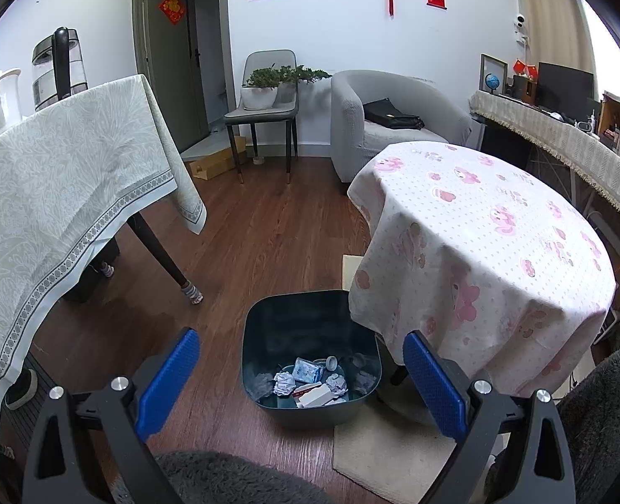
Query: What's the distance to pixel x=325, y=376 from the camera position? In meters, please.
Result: 0.617 meters
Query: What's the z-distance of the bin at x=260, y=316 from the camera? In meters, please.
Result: 0.489 meters
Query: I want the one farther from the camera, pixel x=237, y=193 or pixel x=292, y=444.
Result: pixel x=237, y=193
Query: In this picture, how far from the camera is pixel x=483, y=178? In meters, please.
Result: 0.364 meters
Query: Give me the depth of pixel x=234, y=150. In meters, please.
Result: 1.400 meters
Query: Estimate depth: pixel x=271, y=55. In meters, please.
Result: 1.318 meters
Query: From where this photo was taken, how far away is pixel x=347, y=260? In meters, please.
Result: 0.974 meters
